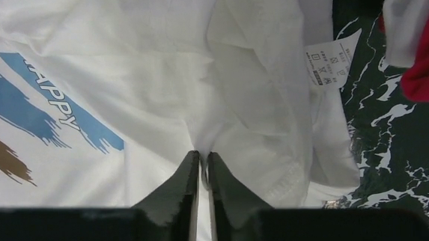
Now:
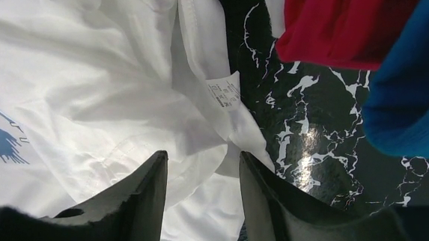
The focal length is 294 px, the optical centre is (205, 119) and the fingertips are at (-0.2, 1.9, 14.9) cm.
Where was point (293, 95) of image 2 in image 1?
[379, 125]
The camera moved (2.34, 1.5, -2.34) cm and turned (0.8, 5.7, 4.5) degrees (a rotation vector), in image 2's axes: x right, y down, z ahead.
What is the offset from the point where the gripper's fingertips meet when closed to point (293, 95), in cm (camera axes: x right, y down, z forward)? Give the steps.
Same point in image 1: (379, 125)
Lens distortion: small
With the camera's turn undone = (379, 125) rotated by (-0.8, -5.7, -4.5) degrees = (342, 117)
Parallax in x = 342 − 293 = 49 px
Pixels from centre = 342 − 205 = 137 px
Depth = (focal length × move right − pixels from centre × move ahead) ÷ parallax = (294 × 2.34 − 137 × (-2.34)) ÷ 49 = (687.96 − (-320.58)) ÷ 49 = 1008.54 ÷ 49 = 20.6 cm
Right of the camera = (x − centre x) × depth ÷ focal length = (293 − 205) × 20.6 ÷ 294 = 6.2 cm
Down from the camera = (y − centre y) × depth ÷ focal length = (95 − 119) × 20.6 ÷ 294 = -1.7 cm
From the fingertips = (right, down, depth) − fingertips = (6.2, -1.7, 20.6) − (-0.2, 1.9, 14.9) = (6.4, -3.6, 5.7) cm
Is that point where the fingertips would close? no
